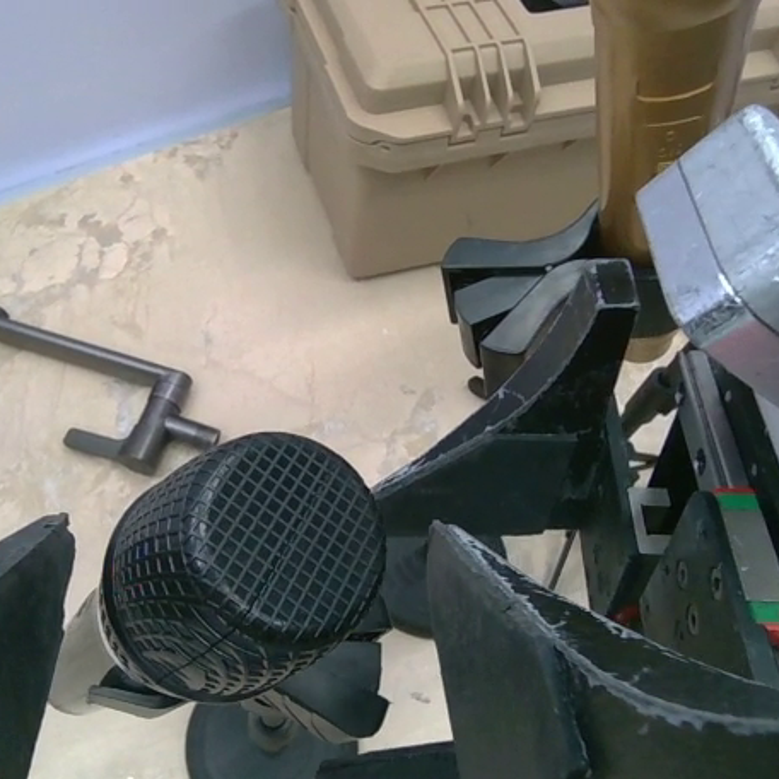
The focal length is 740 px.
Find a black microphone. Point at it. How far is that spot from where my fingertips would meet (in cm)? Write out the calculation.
Where the fingertips would meet: at (250, 537), depth ≈ 14.8 cm
Black microphone: at (234, 590), depth ≈ 12.0 cm
Forward = object depth − fingertip depth = 12.0 − 14.8 = -2.8 cm
Right of the fingertips ≈ -0.1 cm
Down from the fingertips ≈ 0.4 cm
Distance = √(forward² + right² + down²) = √((-2.8)² + (-0.1)² + 0.4²) = 2.8 cm
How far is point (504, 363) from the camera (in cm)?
26.8
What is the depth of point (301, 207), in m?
0.699
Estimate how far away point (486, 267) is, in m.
0.258
